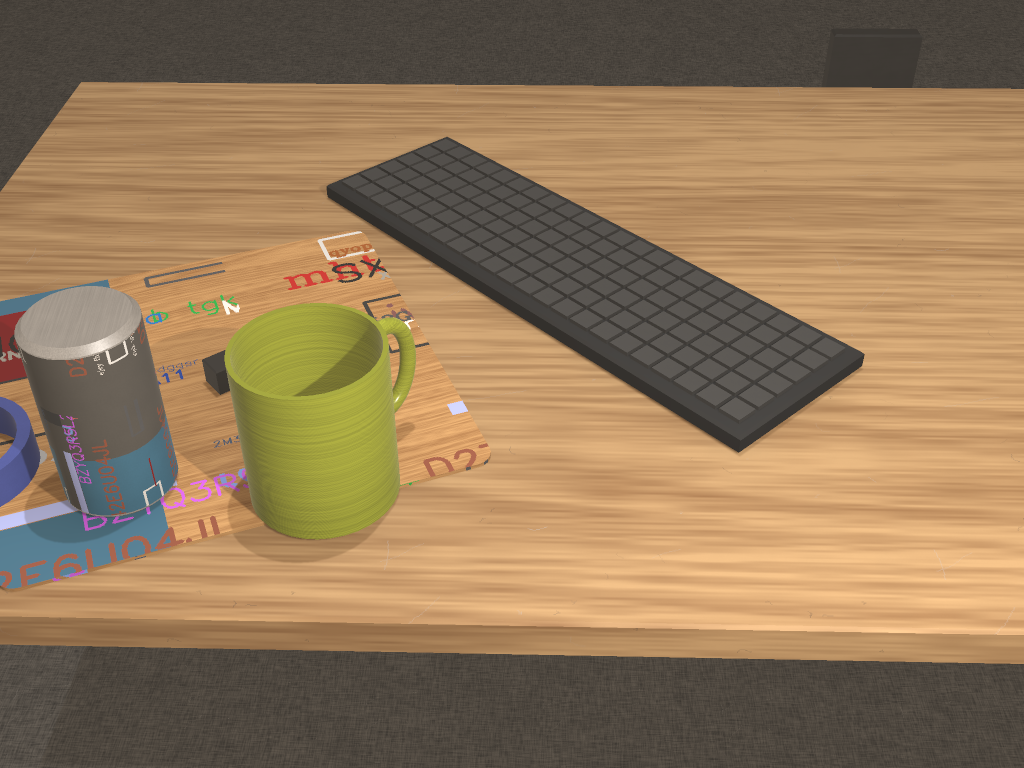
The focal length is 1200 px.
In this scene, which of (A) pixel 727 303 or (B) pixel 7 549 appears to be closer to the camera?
(B) pixel 7 549

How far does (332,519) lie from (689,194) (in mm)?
469

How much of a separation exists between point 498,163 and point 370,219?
0.421 ft

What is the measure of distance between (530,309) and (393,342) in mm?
99

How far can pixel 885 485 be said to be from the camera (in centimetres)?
71.9

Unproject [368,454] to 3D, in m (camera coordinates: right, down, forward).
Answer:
(-0.079, 0.039, 0.662)

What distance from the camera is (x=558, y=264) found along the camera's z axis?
88.2 cm

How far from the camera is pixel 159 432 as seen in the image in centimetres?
68.6

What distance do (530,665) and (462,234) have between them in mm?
1026

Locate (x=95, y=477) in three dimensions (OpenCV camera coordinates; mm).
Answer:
(-234, 52, 673)

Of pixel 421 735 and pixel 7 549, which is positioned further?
pixel 421 735

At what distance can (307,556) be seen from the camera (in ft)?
2.22

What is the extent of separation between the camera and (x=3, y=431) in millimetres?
755

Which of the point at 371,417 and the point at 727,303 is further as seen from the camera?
the point at 727,303

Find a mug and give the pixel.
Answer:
(325, 437)

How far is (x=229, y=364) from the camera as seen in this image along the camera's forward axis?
644mm

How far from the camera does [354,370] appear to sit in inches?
27.96

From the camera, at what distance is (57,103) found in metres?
3.32
